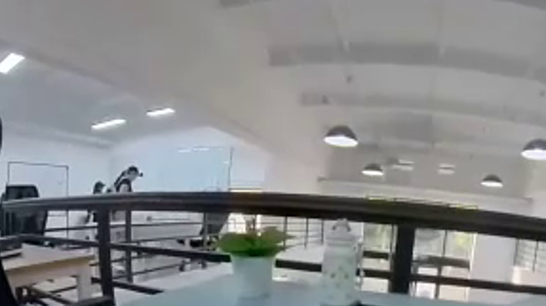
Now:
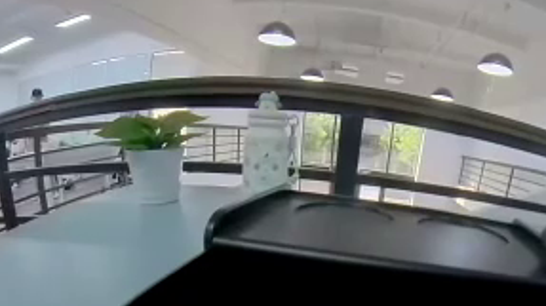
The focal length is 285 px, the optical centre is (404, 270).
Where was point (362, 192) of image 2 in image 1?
[418, 290]
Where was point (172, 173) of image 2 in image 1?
[266, 275]
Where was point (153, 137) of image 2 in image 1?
[254, 249]
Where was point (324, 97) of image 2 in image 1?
[383, 212]
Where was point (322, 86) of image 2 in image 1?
[381, 202]
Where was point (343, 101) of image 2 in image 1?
[399, 216]
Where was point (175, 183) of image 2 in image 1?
[268, 282]
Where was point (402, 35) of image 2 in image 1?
[450, 130]
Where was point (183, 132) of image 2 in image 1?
[278, 246]
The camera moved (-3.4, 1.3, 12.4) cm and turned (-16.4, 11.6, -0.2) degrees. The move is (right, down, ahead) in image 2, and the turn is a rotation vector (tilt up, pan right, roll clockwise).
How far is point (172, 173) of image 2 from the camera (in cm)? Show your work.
In image 1: (266, 275)
Lens distortion: too large to triangulate
Depth by eye ~ 41.8 cm
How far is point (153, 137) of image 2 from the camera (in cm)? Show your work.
In image 1: (254, 249)
Lens distortion: too large to triangulate
Depth by eye ~ 35.8 cm
